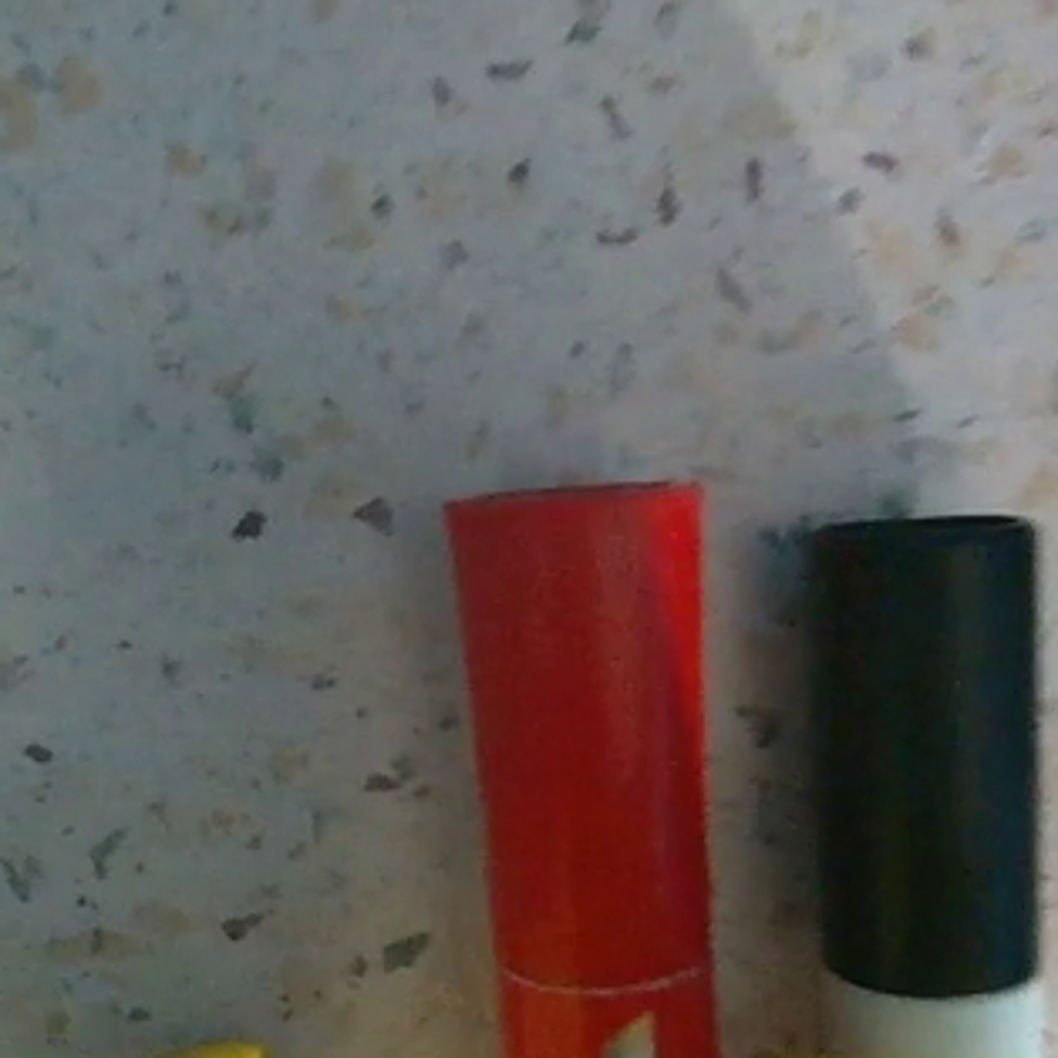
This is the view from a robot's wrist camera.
1. Which way across the photo must the red cap at x=574, y=742 be dragged so that it reaches the black cap at x=924, y=742? Answer right or left.
right
2. Is the 30 mm opening of the gripper wide enough for the black cap at x=924, y=742? Answer yes or no.
yes
